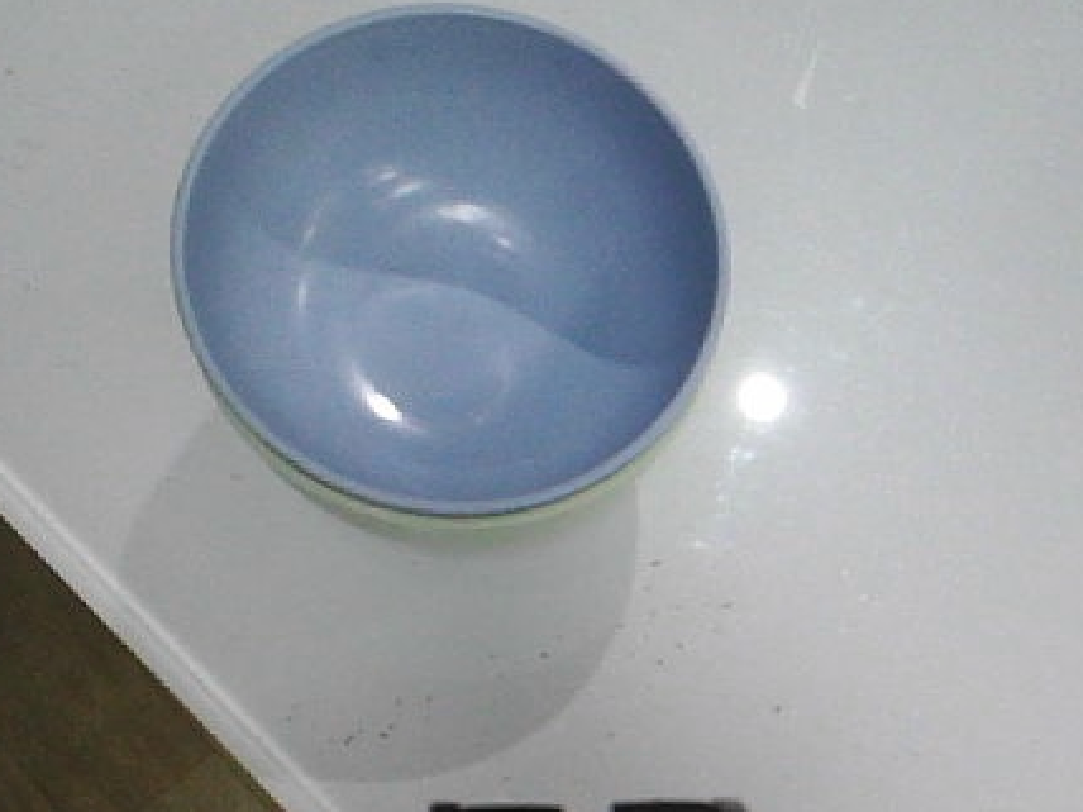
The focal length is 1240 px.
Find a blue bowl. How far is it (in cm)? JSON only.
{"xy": [449, 233], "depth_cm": 36.1}
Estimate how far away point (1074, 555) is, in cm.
36.5
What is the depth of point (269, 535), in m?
0.35
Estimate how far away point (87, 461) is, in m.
0.36
